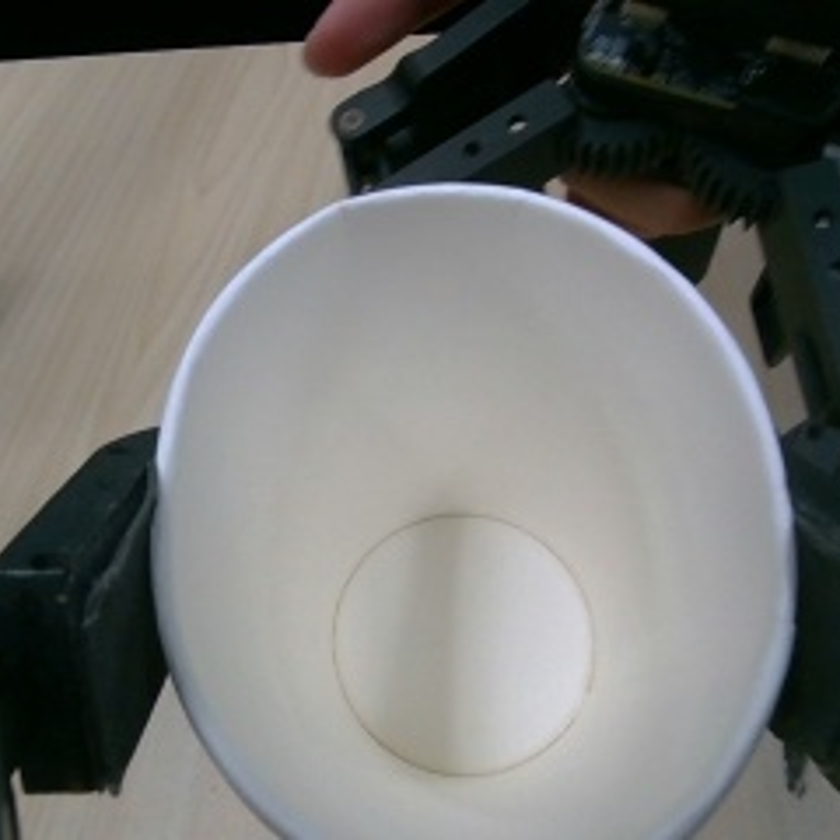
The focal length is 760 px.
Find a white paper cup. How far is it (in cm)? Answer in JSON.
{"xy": [474, 516], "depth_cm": 13.0}
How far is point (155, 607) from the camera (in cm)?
7.8
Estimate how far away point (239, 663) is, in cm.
8.4
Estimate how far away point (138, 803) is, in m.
0.200
